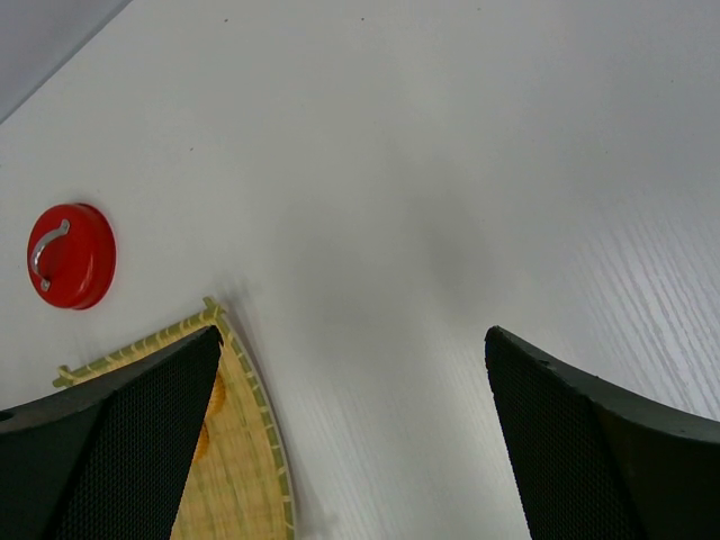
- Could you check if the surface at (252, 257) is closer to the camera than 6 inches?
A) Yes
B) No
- B)
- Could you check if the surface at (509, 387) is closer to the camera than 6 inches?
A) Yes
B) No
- A)
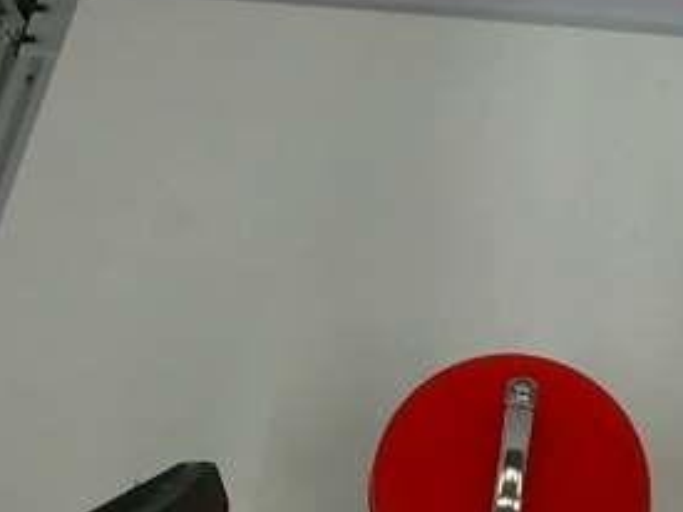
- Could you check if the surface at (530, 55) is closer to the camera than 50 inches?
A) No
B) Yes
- B)
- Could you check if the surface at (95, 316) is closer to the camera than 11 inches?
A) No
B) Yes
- A)
